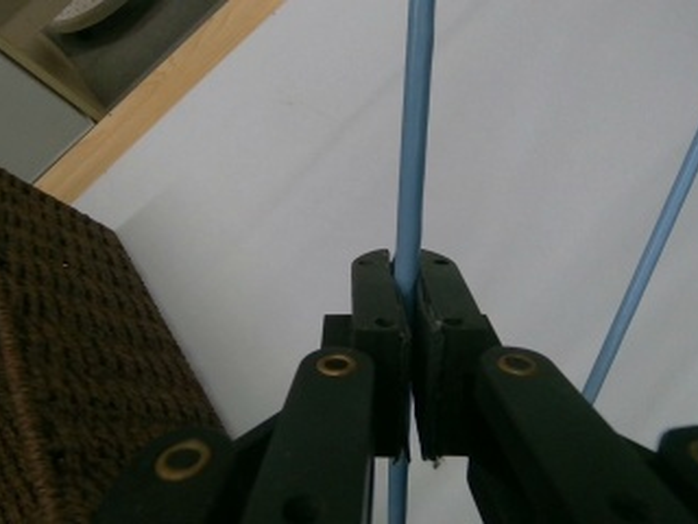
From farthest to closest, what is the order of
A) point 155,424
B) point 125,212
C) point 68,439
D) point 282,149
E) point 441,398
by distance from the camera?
point 125,212 > point 282,149 > point 155,424 > point 68,439 > point 441,398

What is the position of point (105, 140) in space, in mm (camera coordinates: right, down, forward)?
(-234, -117, 456)

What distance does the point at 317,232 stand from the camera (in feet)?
1.01

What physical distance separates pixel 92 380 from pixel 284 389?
10.2 centimetres

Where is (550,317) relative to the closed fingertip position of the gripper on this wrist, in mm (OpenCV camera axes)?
(91, 21, 124)

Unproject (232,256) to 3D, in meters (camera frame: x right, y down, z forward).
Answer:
(-0.080, -0.004, 0.324)

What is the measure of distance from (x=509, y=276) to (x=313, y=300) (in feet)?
0.38

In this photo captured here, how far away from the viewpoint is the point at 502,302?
0.25 meters

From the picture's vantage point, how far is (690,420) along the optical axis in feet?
0.66

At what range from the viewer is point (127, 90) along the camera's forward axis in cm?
148.3

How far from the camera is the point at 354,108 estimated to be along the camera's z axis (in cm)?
33.4

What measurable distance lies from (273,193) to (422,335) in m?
0.26

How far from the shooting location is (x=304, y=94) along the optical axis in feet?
1.17

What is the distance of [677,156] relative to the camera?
0.801ft

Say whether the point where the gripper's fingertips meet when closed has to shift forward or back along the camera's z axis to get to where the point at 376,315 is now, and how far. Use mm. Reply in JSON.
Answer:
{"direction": "back", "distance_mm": 31}

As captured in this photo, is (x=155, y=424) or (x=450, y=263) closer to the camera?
(x=450, y=263)

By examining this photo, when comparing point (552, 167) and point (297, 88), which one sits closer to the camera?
point (552, 167)

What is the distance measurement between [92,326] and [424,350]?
0.716 ft

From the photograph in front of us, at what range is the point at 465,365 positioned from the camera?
78 millimetres

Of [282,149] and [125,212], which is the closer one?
[282,149]

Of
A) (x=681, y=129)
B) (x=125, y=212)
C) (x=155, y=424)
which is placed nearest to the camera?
(x=155, y=424)

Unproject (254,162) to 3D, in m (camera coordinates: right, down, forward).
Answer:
(-0.070, -0.073, 0.349)

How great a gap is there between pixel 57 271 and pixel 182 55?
293 millimetres

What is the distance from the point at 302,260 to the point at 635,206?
0.19m

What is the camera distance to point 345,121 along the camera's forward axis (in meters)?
0.33

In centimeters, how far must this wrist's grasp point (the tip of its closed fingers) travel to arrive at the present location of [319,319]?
17.4

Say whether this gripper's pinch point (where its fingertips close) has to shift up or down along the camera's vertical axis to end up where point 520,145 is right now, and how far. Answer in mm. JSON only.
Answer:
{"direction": "up", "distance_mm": 77}
